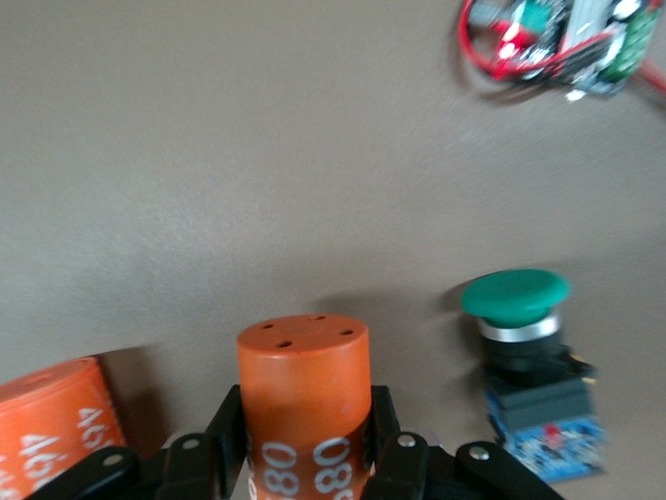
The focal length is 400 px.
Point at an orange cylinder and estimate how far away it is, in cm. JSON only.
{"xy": [304, 365], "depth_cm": 11.9}
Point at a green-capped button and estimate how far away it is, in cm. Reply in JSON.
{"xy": [516, 297], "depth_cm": 15.0}
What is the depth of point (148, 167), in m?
0.18
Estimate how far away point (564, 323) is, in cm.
17.3
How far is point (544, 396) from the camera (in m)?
0.15
